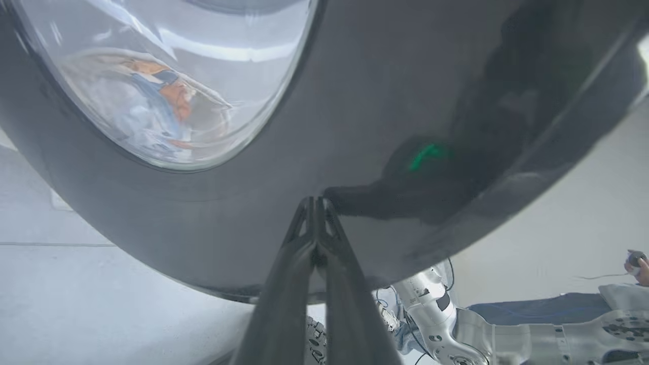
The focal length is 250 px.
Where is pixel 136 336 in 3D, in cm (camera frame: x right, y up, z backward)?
(-38.4, -32.9, -49.7)

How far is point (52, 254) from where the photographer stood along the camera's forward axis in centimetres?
42.3

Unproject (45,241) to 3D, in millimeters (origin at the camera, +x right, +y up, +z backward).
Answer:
(-494, -113, -419)

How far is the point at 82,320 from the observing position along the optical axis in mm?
436

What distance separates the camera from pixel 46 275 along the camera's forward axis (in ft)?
1.347

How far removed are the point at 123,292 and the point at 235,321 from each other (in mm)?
295

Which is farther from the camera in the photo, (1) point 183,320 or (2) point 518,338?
(1) point 183,320

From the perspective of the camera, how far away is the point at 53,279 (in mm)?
417

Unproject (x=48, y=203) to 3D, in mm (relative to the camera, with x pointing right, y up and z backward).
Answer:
(-503, -47, -433)

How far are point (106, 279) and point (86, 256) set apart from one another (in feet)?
0.193

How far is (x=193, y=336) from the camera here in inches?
23.04

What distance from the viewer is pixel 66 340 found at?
1.345 ft

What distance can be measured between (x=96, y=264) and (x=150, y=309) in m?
0.147

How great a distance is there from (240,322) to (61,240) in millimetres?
459

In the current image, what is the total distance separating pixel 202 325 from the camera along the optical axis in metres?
0.608

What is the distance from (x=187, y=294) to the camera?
23.55 inches

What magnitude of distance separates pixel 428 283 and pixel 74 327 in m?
0.629

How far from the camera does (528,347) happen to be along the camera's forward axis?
35.4 cm

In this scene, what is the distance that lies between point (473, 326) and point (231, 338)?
1.914ft
